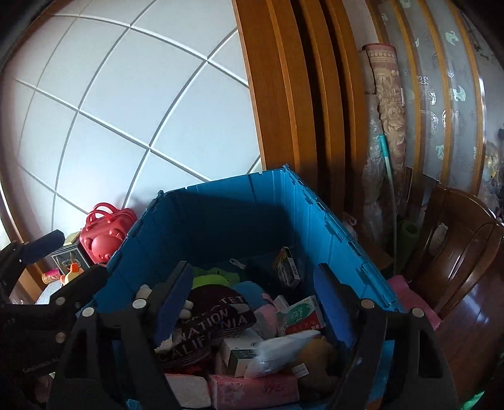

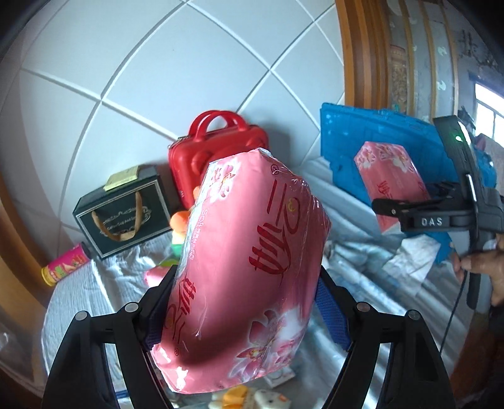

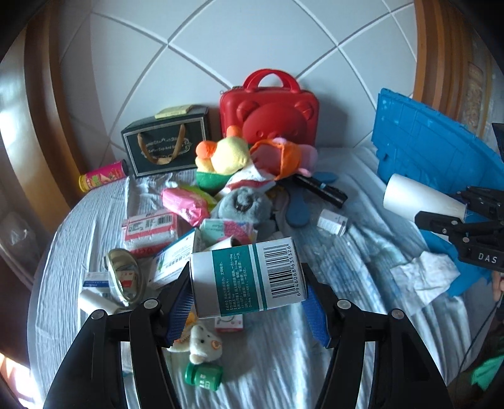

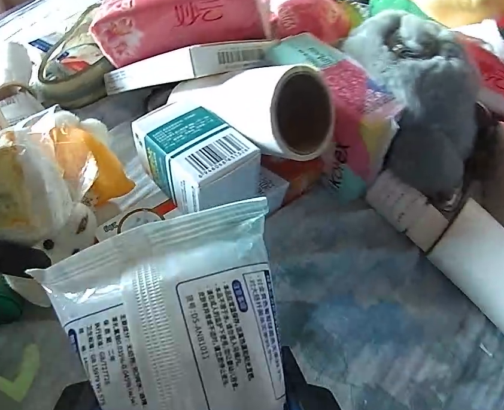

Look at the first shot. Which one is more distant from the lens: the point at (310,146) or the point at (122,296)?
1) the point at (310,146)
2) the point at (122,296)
1

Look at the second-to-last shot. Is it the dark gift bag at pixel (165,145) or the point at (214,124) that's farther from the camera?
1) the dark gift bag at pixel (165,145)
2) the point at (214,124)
2

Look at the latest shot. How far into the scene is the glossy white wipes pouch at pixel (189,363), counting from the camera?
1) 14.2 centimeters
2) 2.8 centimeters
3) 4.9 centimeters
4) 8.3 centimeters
4

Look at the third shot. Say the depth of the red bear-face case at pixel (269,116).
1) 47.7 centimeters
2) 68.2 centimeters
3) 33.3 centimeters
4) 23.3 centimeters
1

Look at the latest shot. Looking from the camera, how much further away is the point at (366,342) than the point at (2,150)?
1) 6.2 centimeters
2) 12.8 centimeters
1

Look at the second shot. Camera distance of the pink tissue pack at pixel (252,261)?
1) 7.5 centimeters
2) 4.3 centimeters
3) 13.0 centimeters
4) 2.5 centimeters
1

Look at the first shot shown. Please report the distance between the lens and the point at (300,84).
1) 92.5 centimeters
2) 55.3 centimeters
2

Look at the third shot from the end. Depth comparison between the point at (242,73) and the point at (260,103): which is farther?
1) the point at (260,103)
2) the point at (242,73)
1

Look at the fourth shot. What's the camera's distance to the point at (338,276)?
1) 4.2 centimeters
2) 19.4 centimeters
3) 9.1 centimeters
2

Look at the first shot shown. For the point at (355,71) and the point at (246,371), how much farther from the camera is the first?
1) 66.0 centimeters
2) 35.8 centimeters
2

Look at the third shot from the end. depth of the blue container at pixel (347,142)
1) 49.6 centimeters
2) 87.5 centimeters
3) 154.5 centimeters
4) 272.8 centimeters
1

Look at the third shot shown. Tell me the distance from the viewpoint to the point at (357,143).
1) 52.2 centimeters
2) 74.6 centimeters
2

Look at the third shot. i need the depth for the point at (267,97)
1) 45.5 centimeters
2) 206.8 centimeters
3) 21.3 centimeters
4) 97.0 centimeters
1

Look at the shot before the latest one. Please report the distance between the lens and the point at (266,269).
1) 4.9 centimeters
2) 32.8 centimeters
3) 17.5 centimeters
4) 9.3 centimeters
4

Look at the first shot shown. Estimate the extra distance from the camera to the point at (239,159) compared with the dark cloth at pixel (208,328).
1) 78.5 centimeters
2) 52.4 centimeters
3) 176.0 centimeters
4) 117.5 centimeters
2

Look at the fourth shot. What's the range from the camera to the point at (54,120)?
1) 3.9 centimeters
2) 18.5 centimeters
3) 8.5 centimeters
2

